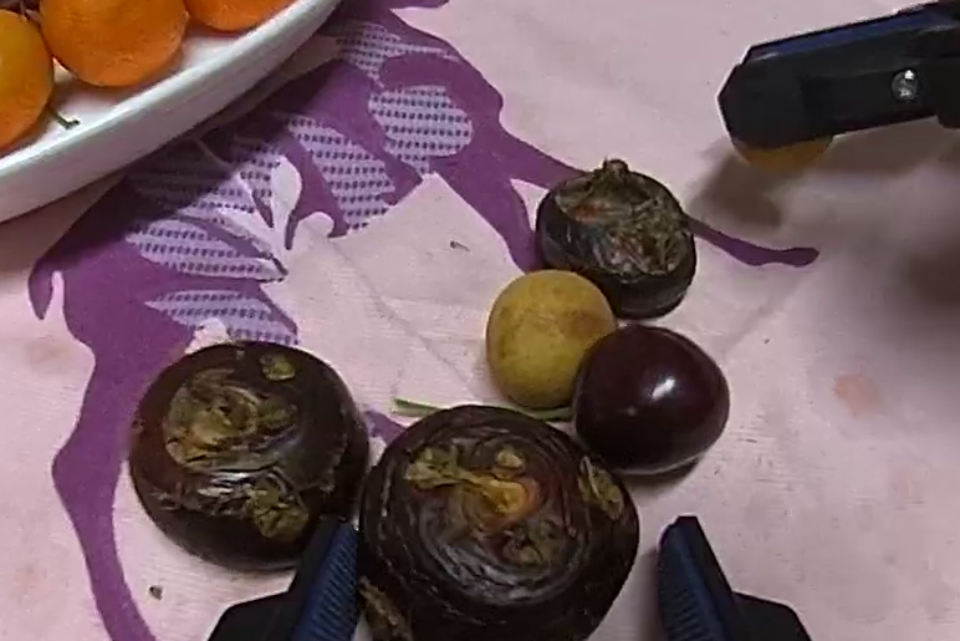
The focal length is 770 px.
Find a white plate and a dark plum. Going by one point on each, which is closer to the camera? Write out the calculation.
White plate: pixel (223, 77), depth ≈ 15.5 cm
Dark plum: pixel (652, 402), depth ≈ 12.3 cm
Comparison: 12.3 < 15.5
Answer: dark plum
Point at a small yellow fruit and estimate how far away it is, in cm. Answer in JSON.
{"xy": [549, 319], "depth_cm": 13.7}
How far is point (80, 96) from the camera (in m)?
0.18
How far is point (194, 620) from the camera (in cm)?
11.8
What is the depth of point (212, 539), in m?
0.11
